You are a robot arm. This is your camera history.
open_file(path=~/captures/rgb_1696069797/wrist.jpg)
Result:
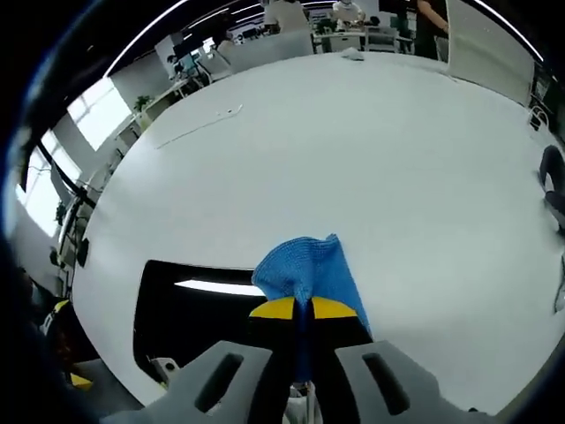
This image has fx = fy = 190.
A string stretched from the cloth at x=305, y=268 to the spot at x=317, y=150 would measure 0.174 m.
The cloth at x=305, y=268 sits 0.113 m from the camera.
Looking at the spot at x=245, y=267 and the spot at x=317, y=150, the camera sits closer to the spot at x=245, y=267.
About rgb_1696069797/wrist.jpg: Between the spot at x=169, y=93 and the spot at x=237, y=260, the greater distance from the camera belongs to the spot at x=169, y=93.
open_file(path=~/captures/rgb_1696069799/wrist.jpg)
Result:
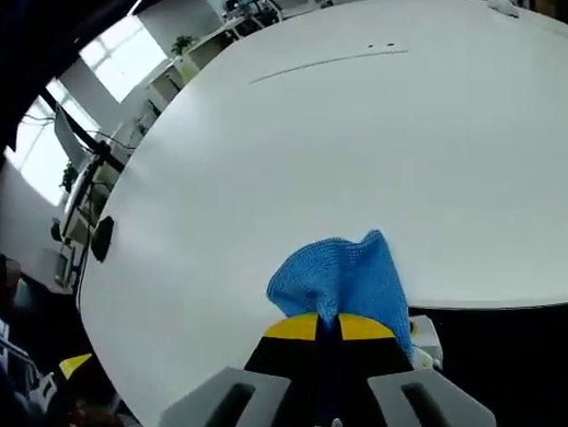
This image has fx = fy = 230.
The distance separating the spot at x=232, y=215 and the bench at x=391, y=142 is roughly 0.166 m.
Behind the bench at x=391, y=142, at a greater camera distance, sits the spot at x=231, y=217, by 0.043 m.
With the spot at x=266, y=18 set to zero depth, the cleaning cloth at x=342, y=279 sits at -2.566 m.
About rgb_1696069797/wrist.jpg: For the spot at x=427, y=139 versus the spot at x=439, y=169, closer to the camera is the spot at x=439, y=169.
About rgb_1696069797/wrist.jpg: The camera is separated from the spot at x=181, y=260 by 0.189 m.
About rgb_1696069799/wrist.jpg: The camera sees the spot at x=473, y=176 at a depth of 0.133 m.
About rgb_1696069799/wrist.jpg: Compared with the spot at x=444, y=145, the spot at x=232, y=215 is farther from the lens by 0.071 m.
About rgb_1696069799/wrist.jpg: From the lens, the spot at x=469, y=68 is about 0.183 m away.
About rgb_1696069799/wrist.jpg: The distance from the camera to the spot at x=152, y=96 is 3.390 m.
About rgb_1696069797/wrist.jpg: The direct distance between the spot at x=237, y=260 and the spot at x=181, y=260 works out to 0.079 m.
